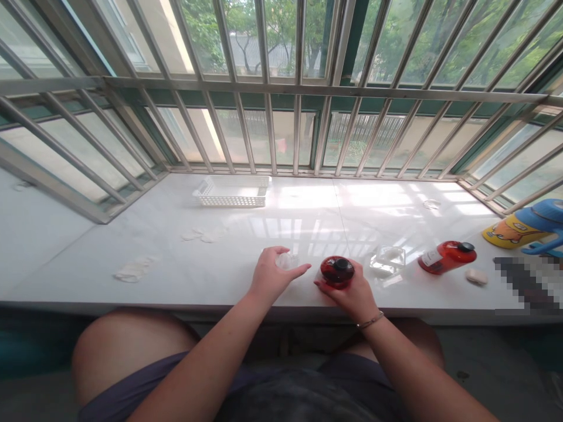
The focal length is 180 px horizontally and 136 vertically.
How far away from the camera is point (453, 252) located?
380 mm

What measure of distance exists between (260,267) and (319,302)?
0.187 meters

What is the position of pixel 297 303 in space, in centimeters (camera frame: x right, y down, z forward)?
(4.0, 28.4, 42.4)

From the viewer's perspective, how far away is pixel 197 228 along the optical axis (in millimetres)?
623

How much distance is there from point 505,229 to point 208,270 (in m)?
0.874

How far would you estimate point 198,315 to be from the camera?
23.00 inches

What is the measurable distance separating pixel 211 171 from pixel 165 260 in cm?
55.3

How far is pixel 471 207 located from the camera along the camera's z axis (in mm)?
680

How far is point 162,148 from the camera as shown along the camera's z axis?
0.869 m

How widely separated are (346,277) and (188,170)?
88.9 centimetres

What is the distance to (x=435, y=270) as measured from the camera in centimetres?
45.5

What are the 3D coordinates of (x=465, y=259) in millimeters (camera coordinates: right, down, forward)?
(429, 150, 377)

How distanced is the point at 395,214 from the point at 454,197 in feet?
1.150

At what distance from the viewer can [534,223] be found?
0.406 meters

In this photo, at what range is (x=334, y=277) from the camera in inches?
14.74

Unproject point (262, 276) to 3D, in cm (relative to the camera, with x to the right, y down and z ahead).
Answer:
(-3.6, 18.2, 39.0)

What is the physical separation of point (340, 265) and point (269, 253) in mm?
163

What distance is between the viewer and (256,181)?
79.4 cm
